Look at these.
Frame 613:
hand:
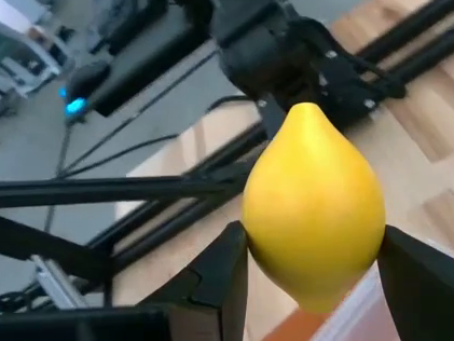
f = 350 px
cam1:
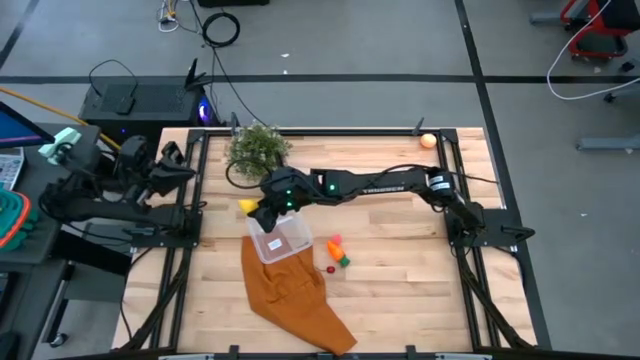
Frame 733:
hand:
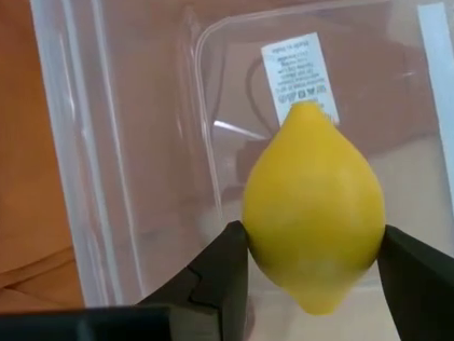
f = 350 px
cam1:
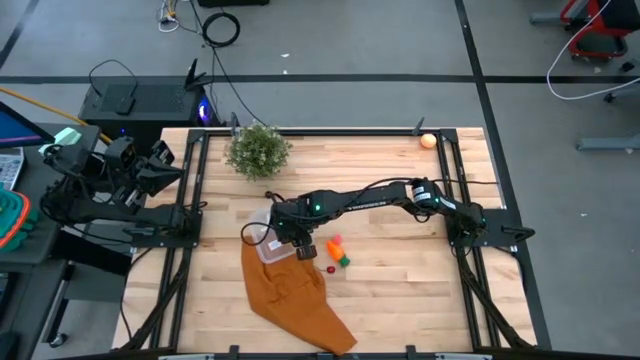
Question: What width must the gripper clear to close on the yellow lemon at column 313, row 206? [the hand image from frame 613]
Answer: About 0.044m

